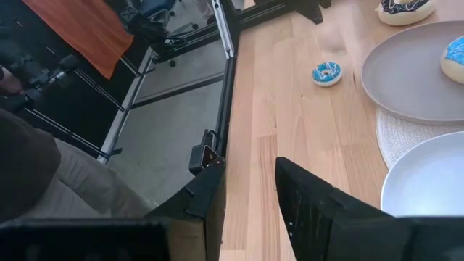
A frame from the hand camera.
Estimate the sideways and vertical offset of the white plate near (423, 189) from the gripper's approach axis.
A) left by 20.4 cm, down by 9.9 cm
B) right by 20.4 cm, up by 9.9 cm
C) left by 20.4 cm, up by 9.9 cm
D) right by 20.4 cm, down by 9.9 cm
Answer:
D)
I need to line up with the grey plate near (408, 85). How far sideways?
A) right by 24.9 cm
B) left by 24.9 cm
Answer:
A)
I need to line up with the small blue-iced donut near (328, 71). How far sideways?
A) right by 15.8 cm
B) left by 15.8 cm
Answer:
A)
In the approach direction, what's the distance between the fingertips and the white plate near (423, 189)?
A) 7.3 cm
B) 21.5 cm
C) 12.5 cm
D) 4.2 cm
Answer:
C)
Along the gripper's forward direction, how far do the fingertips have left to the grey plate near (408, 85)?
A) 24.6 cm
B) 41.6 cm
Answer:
A)
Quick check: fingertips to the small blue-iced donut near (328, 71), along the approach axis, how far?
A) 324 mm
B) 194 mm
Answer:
A)
